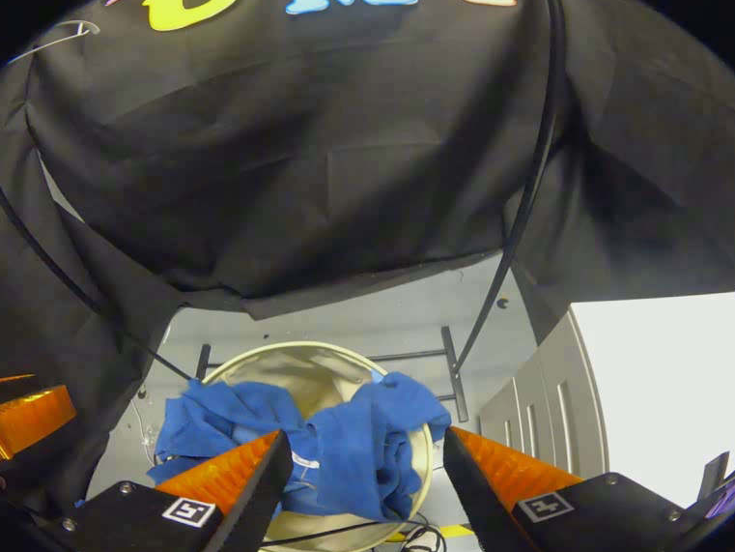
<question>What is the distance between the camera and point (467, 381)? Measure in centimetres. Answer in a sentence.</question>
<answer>In this image, the depth of point (467, 381) is roughly 86.8cm.</answer>
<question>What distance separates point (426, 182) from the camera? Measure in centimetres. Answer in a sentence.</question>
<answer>The z-distance from the camera to point (426, 182) is 82.7cm.</answer>
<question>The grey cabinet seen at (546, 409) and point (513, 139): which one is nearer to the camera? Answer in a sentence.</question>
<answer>Comparing the grey cabinet seen at (546, 409) and point (513, 139), the smaller distance from the camera belongs to the grey cabinet seen at (546, 409).</answer>
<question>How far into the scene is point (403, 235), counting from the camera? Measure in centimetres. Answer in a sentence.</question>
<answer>Measured from the camera, point (403, 235) is 93.4cm away.</answer>
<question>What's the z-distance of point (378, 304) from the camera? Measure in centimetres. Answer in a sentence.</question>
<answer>In this image, the depth of point (378, 304) is roughly 103.7cm.</answer>
